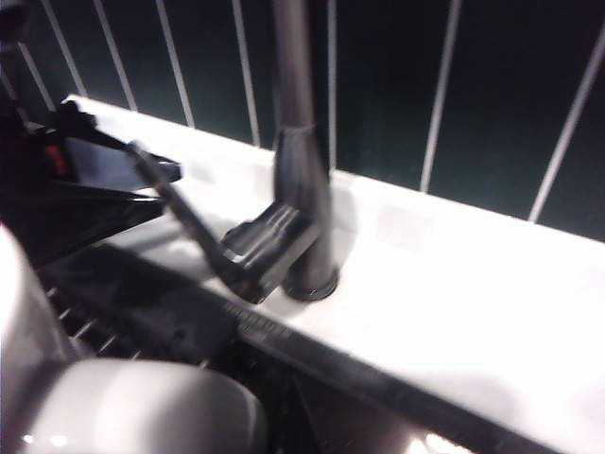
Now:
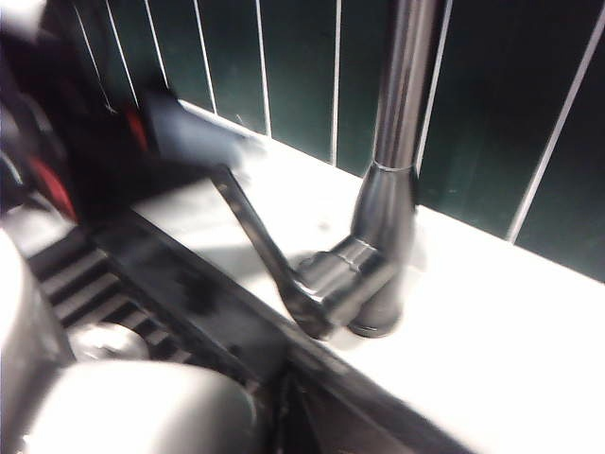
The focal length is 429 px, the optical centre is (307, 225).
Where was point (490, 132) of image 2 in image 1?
[388, 92]
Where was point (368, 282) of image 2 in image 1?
[294, 243]
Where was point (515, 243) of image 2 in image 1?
[428, 192]
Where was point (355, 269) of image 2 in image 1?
[280, 232]
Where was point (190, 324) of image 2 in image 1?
[133, 318]
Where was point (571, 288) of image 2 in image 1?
[481, 224]
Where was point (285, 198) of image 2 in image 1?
[217, 187]
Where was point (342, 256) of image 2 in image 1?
[267, 223]
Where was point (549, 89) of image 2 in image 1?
[429, 42]
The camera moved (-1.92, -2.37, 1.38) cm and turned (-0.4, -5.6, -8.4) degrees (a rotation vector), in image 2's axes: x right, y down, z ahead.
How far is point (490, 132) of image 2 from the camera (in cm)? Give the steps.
In image 1: (388, 92)
Lens distortion: small
Corrected for the turn = (388, 92) rotated by (0.4, 5.6, 8.4) degrees = (452, 102)
Disparity in x = 452 - 490 = -38 px
Pixels from centre = 452 - 307 = 145 px
Depth = (focal length * move right - pixels from centre * move ahead) / disparity = (429 * (-1.92) - 145 * 1.38) / (-38) = (-823.68 - 200.1) / (-38) = -1023.78 / (-38) = 26.9 cm
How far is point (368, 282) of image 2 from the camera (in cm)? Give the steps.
In image 1: (294, 243)
Lens distortion: small
Corrected for the turn = (294, 243) rotated by (0.4, 5.6, 8.4) degrees = (334, 241)
Disparity in y = 241 - 282 = -41 px
Pixels from centre = 241 - 225 = 16 px
Depth = (focal length * move down - pixels from centre * move ahead) / disparity = (429 * (-2.37) - 16 * 1.38) / (-41) = (-1016.73 - 22.08) / (-41) = -1038.81 / (-41) = 25.3 cm
